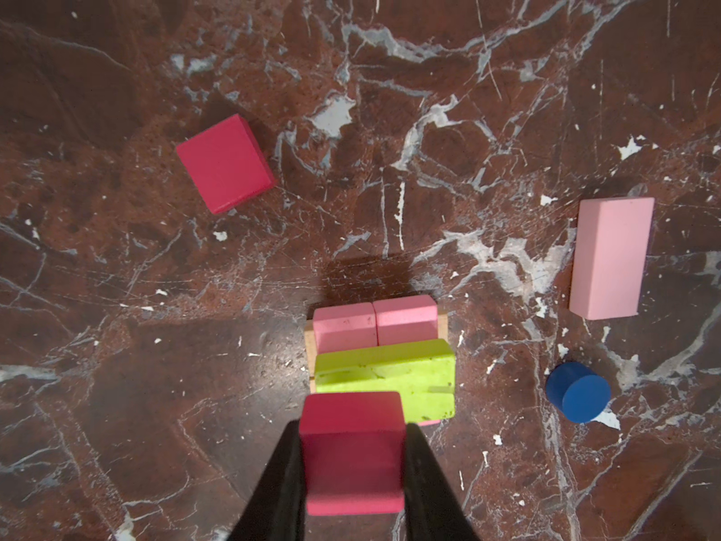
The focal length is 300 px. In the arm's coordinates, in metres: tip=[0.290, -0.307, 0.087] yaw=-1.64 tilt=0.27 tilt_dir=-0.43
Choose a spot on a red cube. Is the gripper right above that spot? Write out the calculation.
Red cube: pixel (353, 450)
Spot straight below the gripper: (359, 445)
Gap right in the picture ≈ -0.002 m
Gap up in the picture ≈ 0.006 m
Picture right, in the arm's axes = (cos(yaw), sin(yaw)) = (cos(-1.64), sin(-1.64)) = (-0.069, -0.998)
Picture up, in the arm's axes = (-sin(yaw), cos(yaw)) = (0.998, -0.069)
Move = gap right × picture right + gap up × picture up = -0.002 × (-0.069, -0.998) + 0.006 × (0.998, -0.069) = (0.006, 0.002) m
New position = tip + move = (0.290, -0.307) + (0.006, 0.002) = (0.296, -0.305) m
Length of the move = √(0.006² + 0.002²) = 0.006 m
Lined up (within 0.02 m)? 0.006 < 0.02, so yes
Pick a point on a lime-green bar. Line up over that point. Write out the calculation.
Lime-green bar: pixel (385, 380)
Spot straight below the gripper: (359, 445)
Gap right in the picture ≈ 0.014 m
Gap up in the picture ≈ 0.000 m
Picture right, in the arm's axes = (cos(yaw), sin(yaw)) = (cos(-1.64), sin(-1.64)) = (-0.069, -0.998)
Picture up, in the arm's axes = (-sin(yaw), cos(yaw)) = (0.998, -0.069)
Move = gap right × picture right + gap up × picture up = 0.014 × (-0.069, -0.998) + 0.000 × (0.998, -0.069) = (-0.001, -0.014) m
New position = tip + move = (0.290, -0.307) + (-0.001, -0.014) = (0.289, -0.321) m
Length of the move = √((-0.001)² + (-0.014)²) = 0.014 m
Lined up already (within 0.02 m)? 0.014 < 0.02, so yes
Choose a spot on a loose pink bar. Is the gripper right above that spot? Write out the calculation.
Loose pink bar: pixel (610, 257)
Spot straight below the gripper: (359, 445)
Gap right in the picture ≈ 0.138 m
Gap up in the picture ≈ 0.043 m
Picture right, in the arm's axes = (cos(yaw), sin(yaw)) = (cos(-1.64), sin(-1.64)) = (-0.069, -0.998)
Picture up, in the arm's axes = (-sin(yaw), cos(yaw)) = (0.998, -0.069)
Move = gap right × picture right + gap up × picture up = 0.138 × (-0.069, -0.998) + 0.043 × (0.998, -0.069) = (0.033, -0.141) m
New position = tip + move = (0.290, -0.307) + (0.033, -0.141) = (0.323, -0.448) m
Length of the move = √(0.033² + (-0.141)²) = 0.145 m
Lined up (within 0.02 m)? 0.145 ≥ 0.02, so no
